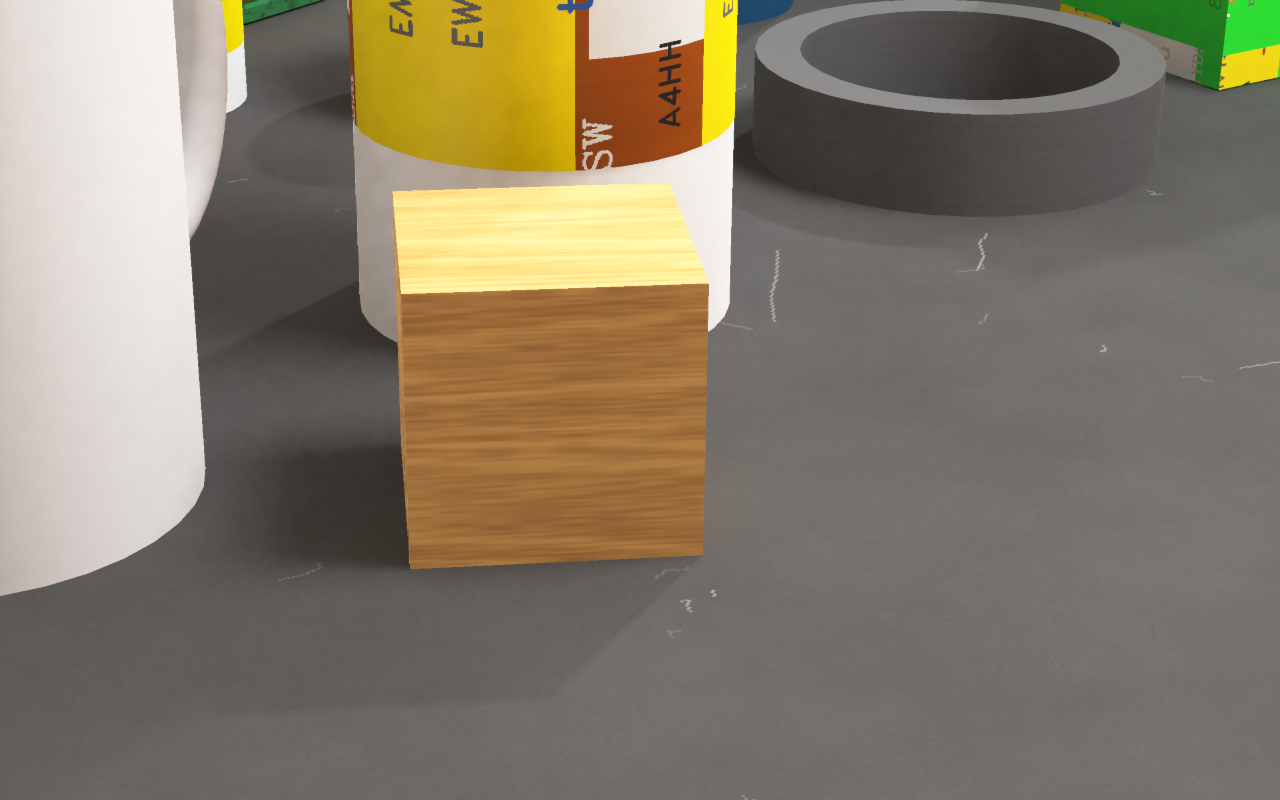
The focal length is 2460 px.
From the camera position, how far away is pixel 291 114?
61.8cm

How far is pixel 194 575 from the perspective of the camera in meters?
0.395

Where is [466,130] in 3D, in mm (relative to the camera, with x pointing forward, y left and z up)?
(455, 32, 50)

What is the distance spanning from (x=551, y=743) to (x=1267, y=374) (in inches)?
7.46

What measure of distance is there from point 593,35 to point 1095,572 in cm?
13.4

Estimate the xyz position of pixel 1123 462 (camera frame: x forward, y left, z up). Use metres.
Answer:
(0.437, -0.086, -0.011)

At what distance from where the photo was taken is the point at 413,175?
1.526 ft

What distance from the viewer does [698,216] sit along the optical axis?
0.476 m

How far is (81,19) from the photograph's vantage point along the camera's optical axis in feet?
1.195

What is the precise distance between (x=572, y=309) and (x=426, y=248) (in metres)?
0.029

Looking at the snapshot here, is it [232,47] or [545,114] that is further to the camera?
[232,47]

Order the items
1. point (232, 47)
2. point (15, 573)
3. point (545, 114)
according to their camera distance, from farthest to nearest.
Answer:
point (232, 47) > point (545, 114) > point (15, 573)

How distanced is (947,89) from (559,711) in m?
0.313

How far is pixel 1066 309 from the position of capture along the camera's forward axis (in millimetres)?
503

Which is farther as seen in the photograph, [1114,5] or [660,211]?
[1114,5]

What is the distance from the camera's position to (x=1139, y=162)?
1.869 ft

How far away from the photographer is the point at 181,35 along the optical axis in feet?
1.484

